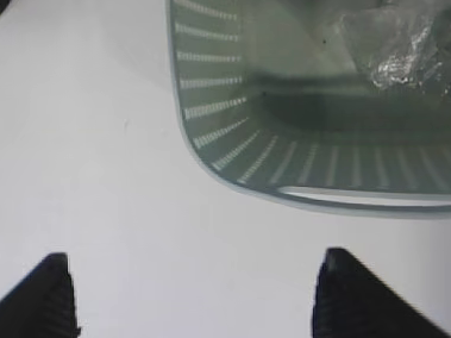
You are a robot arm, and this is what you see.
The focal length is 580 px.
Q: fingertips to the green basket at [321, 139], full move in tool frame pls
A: Right 70 mm / down 47 mm / forward 168 mm
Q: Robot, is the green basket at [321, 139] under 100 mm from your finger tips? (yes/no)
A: No
